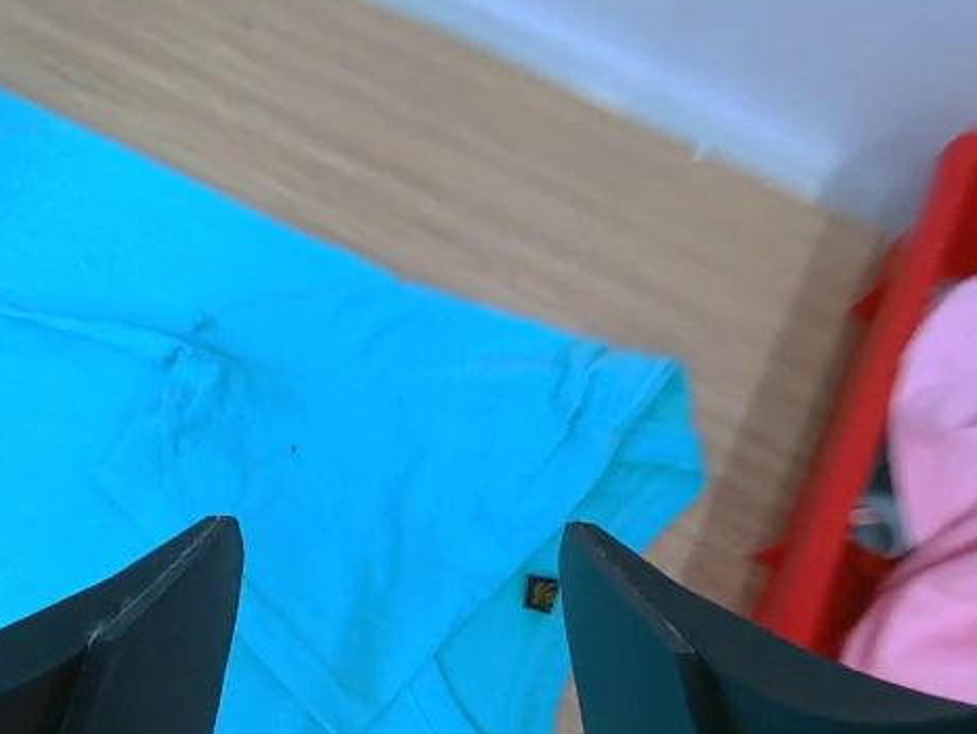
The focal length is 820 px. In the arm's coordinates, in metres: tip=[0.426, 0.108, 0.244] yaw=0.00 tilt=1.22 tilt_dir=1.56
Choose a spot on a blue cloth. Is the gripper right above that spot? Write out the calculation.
Blue cloth: at (32, 355)
Where the gripper would land: (377, 660)
Gap right in the image: about -0.173 m
Gap up in the image: about 0.142 m
Image right, in the arm's axes = (cos(yaw), sin(yaw)) = (cos(0.00), sin(0.00)) = (1.000, 0.000)
Image up, in the arm's axes = (-sin(yaw), cos(yaw)) = (0.000, 1.000)
Move = gap right * image right + gap up * image up = -0.173 * (1.000, 0.000) + 0.142 * (0.000, 1.000) = (-0.173, 0.142) m
Goal = tip + move = (0.426, 0.108) + (-0.173, 0.142) = (0.253, 0.250) m
Distance to move = sqrt((-0.173)^2 + 0.142^2) = 0.224 m
Lined up (within 0.02 m)? 0.224 >= 0.02, so no
